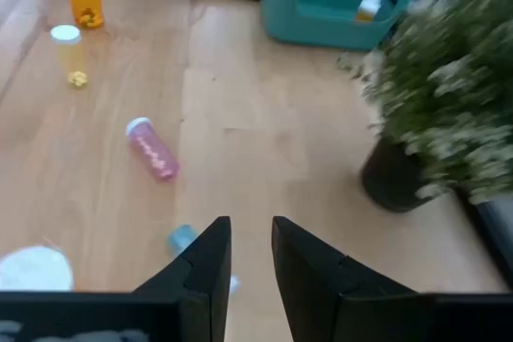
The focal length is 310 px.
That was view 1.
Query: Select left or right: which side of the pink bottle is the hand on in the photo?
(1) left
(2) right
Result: 2
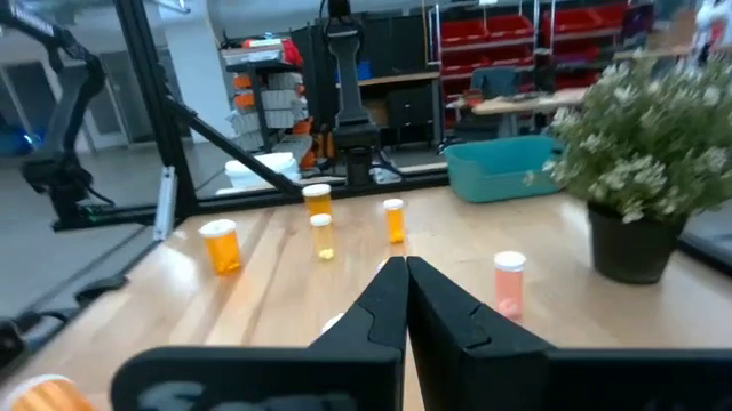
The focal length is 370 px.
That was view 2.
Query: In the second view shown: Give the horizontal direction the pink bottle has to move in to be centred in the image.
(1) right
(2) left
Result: 2
